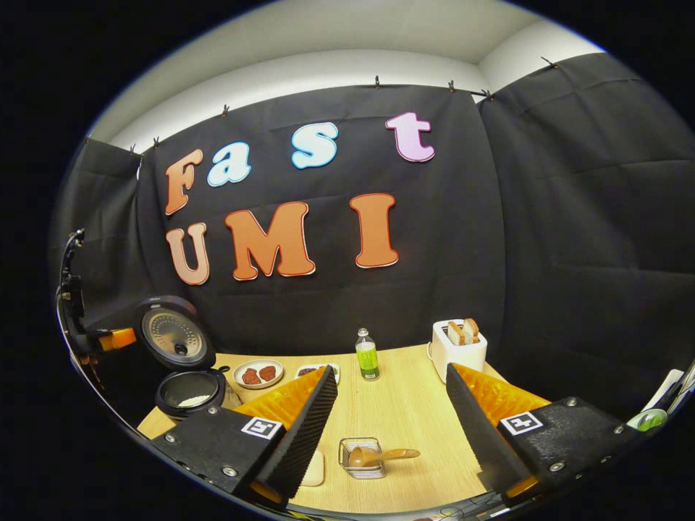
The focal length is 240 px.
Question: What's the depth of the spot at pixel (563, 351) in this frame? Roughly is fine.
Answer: approx. 491 mm

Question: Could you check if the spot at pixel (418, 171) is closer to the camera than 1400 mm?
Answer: yep

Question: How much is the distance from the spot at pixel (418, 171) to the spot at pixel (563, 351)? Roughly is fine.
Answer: approx. 973 mm

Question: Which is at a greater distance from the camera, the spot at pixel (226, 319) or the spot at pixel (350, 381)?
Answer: the spot at pixel (226, 319)

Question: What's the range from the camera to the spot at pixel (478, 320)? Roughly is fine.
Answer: approx. 857 mm

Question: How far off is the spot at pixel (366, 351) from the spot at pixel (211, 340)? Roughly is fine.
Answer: approx. 880 mm

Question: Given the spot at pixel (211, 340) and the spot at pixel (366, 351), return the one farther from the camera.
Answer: the spot at pixel (211, 340)

